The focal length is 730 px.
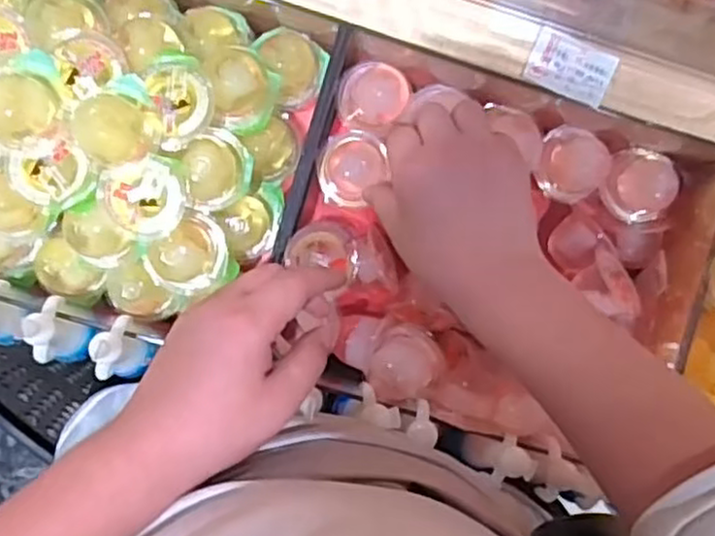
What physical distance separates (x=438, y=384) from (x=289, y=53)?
0.851 ft

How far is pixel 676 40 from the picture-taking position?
52.7 cm

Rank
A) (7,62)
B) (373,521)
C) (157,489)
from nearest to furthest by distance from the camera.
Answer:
(373,521) → (157,489) → (7,62)

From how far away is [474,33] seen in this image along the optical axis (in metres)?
0.516

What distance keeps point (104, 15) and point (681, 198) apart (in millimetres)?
456

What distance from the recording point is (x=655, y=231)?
0.595m

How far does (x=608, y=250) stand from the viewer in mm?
574

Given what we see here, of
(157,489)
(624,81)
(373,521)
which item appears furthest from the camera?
(624,81)

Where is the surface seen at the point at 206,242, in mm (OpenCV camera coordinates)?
(-103, -17, 494)

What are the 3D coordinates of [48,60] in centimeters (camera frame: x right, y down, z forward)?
(-19.3, -13.0, 45.6)

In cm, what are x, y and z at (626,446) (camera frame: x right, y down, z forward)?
(13.0, 8.6, 35.5)

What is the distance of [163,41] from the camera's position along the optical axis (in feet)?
1.554

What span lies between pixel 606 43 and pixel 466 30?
10.3 cm

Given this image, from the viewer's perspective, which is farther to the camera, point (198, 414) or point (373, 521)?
point (198, 414)

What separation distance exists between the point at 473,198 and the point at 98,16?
0.944 ft

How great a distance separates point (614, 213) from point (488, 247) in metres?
0.229

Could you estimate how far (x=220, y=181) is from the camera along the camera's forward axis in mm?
494

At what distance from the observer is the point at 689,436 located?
34.7 centimetres

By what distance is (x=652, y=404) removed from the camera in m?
0.358

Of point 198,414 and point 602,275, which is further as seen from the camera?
point 602,275

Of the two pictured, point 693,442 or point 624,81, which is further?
point 624,81

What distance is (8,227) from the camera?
0.483 m

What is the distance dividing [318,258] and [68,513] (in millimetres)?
257
